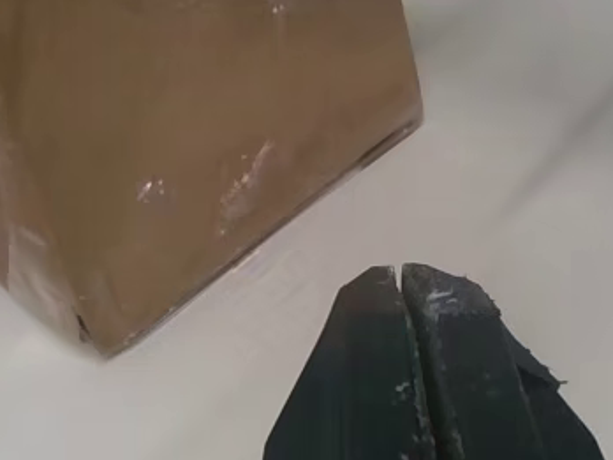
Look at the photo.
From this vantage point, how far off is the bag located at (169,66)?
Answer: The bag located at (169,66) lies at roughly 24.6 cm from the camera.
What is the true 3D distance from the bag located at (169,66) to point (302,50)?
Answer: Measured in 3D, the distance from the bag located at (169,66) to point (302,50) is 6.5 cm.
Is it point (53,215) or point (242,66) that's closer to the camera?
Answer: Of point (53,215) and point (242,66), the shallower in depth is point (53,215).
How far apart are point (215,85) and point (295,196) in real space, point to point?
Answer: The distance separating point (215,85) and point (295,196) is roughly 6.6 cm.
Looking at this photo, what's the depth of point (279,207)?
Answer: The distance between the lens and point (279,207) is 29.9 cm.
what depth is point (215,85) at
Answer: Along the camera's viewing axis, point (215,85) is 26.1 cm out.
